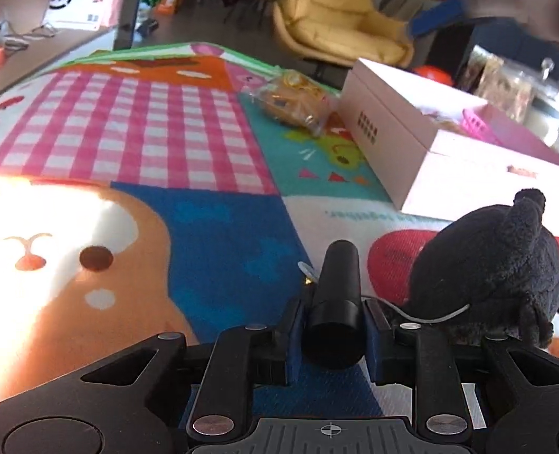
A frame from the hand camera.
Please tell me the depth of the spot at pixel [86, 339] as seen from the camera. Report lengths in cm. about 13.6 cm
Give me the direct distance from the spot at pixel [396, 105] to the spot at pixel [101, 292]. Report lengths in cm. about 25.0 cm
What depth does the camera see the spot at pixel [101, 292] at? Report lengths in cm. about 15.6 cm
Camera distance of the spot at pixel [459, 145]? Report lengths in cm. about 24.8 cm
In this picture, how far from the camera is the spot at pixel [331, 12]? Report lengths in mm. about 2041 mm
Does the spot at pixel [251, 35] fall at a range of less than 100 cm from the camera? nope
